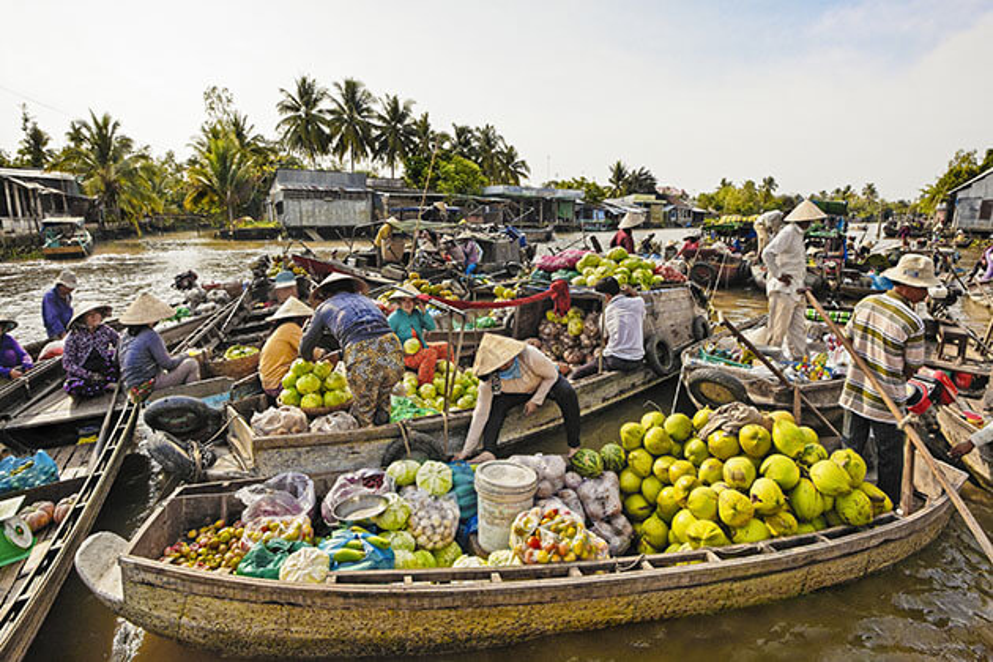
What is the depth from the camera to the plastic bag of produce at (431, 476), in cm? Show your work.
Opposite edges: (415, 478), (452, 478)
True span across the line of sight ≈ 26.8 cm
Span in the image = 452 - 415 = 37 px
Focal length ≈ 500 px
Depth = focal length * true span / span in the image = 500 * 26.8 / 37 = 362.2 cm
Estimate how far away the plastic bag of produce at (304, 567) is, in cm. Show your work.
Opposite edges: (279, 568), (329, 568)
True span across the line of sight ≈ 27.4 cm
Span in the image = 329 - 279 = 50 px
Depth = focal length * true span / span in the image = 500 * 27.4 / 50 = 274.0 cm
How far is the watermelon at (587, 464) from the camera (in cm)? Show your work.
Opposite edges: (570, 462), (603, 462)
True span across the line of sight ≈ 24.6 cm
Span in the image = 603 - 570 = 33 px
Depth = focal length * true span / span in the image = 500 * 24.6 / 33 = 372.7 cm
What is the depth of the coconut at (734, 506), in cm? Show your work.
Opposite edges: (735, 489), (735, 528)
True span across the line of sight ≈ 24.6 cm
Span in the image = 528 - 489 = 39 px
Depth = focal length * true span / span in the image = 500 * 24.6 / 39 = 315.4 cm
